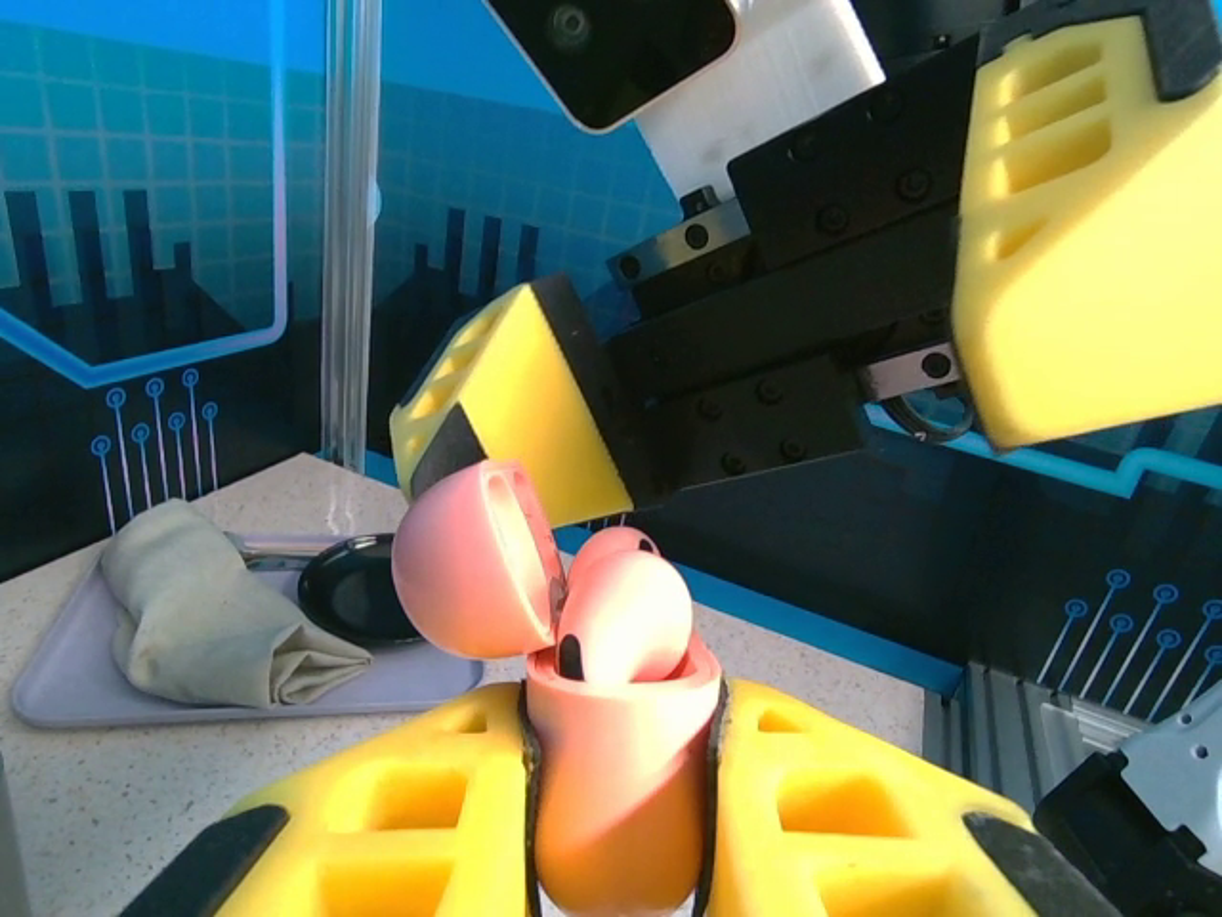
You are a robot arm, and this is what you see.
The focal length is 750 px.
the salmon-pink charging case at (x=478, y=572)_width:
0.7 inches.
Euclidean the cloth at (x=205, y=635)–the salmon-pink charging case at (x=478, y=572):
21.4 inches.
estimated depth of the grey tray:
19.5 inches.
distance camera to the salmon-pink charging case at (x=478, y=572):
2.8 inches.
